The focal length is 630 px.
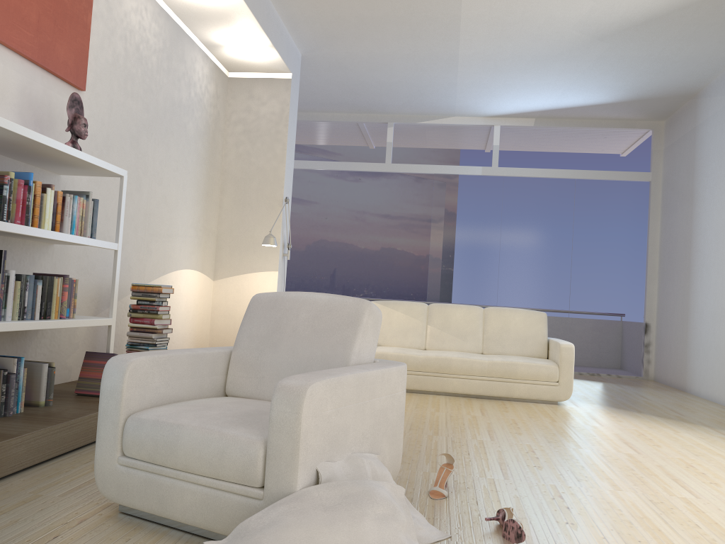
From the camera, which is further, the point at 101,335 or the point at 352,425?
the point at 101,335

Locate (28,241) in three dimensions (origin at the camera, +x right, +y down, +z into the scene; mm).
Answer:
(-1997, -184, 3756)

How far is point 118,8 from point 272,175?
8.13 ft

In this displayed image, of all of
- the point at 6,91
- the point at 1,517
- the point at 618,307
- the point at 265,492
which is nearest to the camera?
the point at 265,492

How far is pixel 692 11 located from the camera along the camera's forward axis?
5582 mm

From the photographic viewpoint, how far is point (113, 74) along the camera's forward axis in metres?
4.58

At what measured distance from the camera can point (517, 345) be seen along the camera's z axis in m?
6.31

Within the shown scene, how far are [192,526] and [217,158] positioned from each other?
5069 millimetres

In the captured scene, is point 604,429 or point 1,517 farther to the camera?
point 604,429

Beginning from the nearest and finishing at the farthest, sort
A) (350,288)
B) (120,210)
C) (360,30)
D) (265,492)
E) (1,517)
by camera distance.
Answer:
1. (265,492)
2. (1,517)
3. (120,210)
4. (360,30)
5. (350,288)

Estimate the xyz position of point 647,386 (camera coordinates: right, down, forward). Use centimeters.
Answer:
(353, 141, 777)

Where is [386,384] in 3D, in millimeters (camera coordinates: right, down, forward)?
(97, 449, 2499)

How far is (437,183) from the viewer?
359 inches

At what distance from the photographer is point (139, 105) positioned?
4.97m

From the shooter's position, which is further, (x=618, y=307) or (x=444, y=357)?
(x=618, y=307)

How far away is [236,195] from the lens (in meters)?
6.80

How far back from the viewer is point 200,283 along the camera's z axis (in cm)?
643

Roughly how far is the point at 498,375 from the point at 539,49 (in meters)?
3.44

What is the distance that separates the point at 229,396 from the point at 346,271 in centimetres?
1180

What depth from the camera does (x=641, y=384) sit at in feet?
25.9

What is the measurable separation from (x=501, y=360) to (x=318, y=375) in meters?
3.98

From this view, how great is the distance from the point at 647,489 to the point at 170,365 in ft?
7.72

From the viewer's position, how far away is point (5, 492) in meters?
2.46
